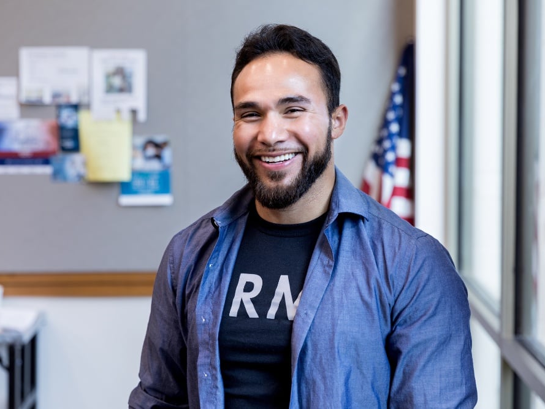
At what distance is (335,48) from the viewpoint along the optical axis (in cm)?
270

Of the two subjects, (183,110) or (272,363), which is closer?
(272,363)

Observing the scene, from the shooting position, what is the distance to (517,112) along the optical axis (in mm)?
1898

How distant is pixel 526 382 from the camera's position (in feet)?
5.54

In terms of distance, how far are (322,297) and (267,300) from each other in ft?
0.38

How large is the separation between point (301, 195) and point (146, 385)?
0.54 metres

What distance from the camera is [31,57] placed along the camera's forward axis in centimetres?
266

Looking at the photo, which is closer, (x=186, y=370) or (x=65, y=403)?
(x=186, y=370)

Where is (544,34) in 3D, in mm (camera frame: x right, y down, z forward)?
(716, -449, 1743)

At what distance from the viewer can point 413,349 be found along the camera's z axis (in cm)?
119

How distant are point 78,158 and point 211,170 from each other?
55 centimetres

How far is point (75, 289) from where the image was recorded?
2735mm

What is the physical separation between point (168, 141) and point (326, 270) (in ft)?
5.21

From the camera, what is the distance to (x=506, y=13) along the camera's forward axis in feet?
6.24

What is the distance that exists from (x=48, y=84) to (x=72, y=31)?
0.24m

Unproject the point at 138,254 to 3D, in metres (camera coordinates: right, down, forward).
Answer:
(-0.56, 0.21, 2.75)

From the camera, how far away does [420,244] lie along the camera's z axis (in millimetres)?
1255

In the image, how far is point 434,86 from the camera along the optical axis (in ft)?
8.65

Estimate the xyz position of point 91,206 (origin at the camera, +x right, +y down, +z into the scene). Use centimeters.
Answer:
(-75, 1, 272)

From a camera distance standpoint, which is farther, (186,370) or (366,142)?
(366,142)

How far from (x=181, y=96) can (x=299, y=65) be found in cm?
146
